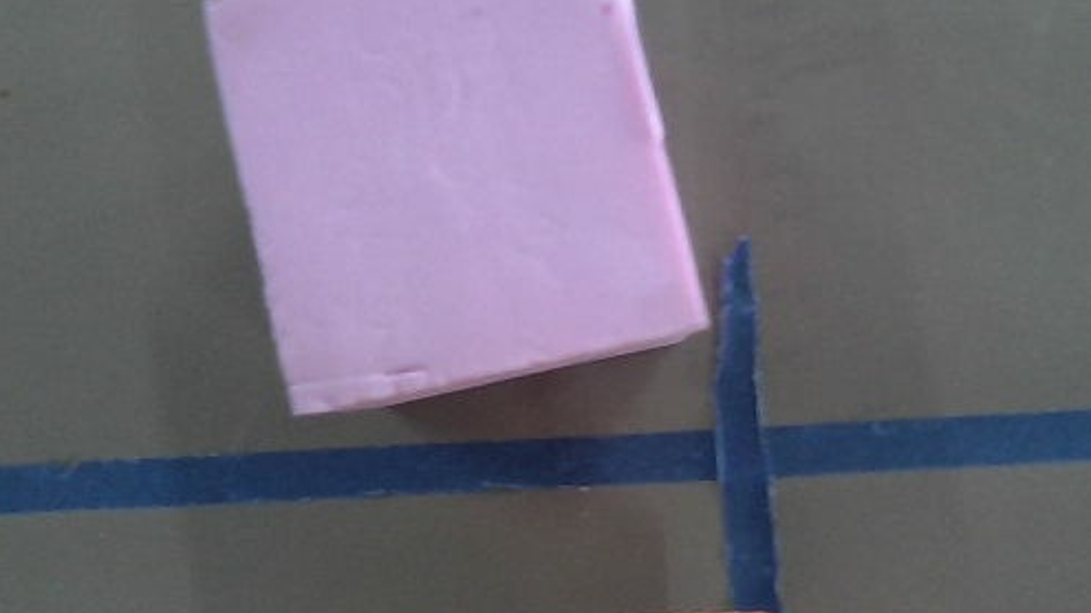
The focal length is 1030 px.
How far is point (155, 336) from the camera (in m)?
0.207
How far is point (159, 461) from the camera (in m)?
0.205
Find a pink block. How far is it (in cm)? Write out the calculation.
Position in the image: (444, 122)
Opposite edges: (250, 214), (660, 118)
Size in the image = sqrt((660 - 250)^2 + (214 - 118)^2) = 421 px
Physical size: about 6.2 cm
Depth = focal length * physical size / size in the image = 1030 * 6.2 / 421 = 15.2 cm
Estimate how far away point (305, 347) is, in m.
0.151
